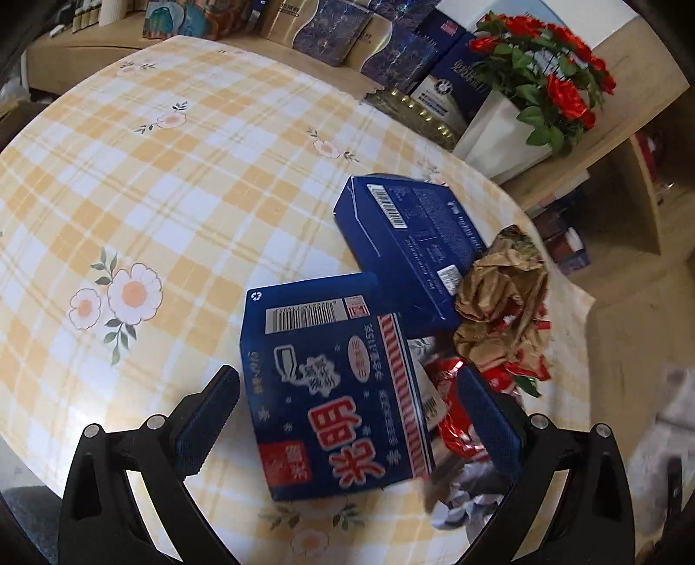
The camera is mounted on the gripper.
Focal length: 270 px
**what depth is the spot at pixel (x=211, y=428) at
A) 8.0cm
B) 4.0cm**
A)

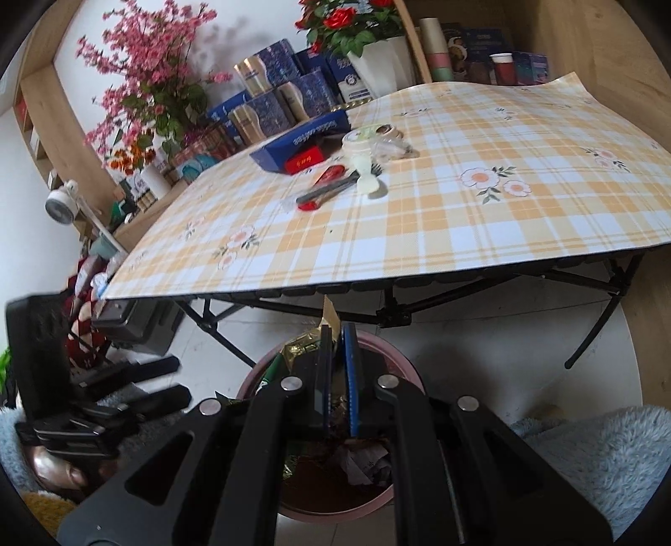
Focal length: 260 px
**what depth is the spot at pixel (x=147, y=303) at
A) 93.8cm
B) 142.1cm
C) 215.5cm**
A)

